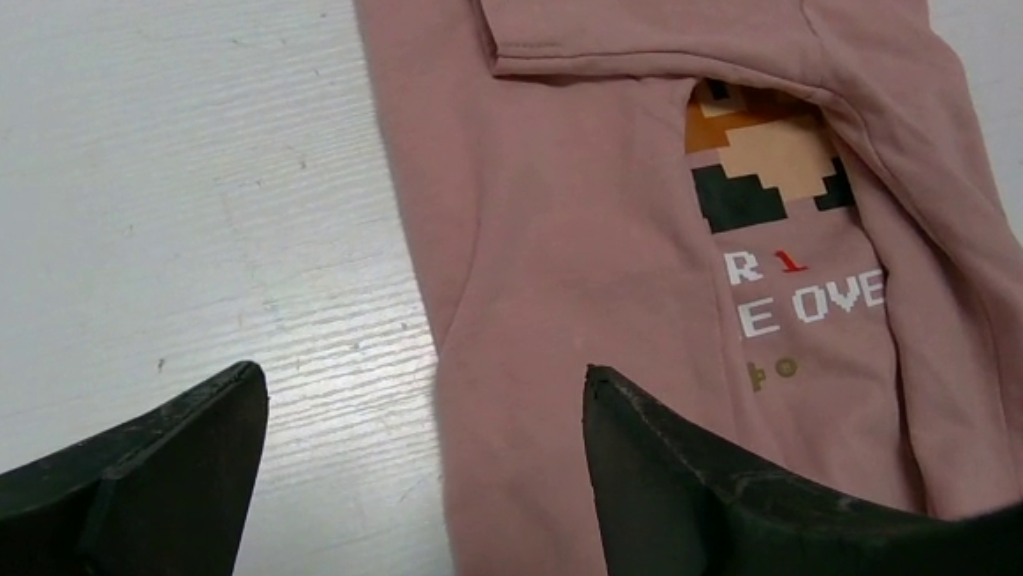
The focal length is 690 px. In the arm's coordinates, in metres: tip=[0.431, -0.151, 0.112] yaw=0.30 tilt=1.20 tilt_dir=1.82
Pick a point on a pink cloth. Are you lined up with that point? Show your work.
Pink cloth: pixel (548, 14)
Going straight down, the gripper lands at: (399, 436)
Gap right in the image ≈ 0.054 m
Gap up in the image ≈ 0.161 m
Image right, in the arm's axes = (cos(yaw), sin(yaw)) = (cos(0.30), sin(0.30)) = (0.955, 0.296)
Image up, in the arm's axes = (-sin(yaw), cos(yaw)) = (-0.296, 0.955)
Move = gap right × image right + gap up × image up = 0.054 × (0.955, 0.296) + 0.161 × (-0.296, 0.955) = (0.004, 0.170) m
Goal = tip + move = (0.431, -0.151) + (0.004, 0.170) = (0.435, 0.019) m
Distance to move = √(0.004² + 0.170²) = 0.170 m
Lined up (within 0.02 m)? 0.170 ≥ 0.02, so no
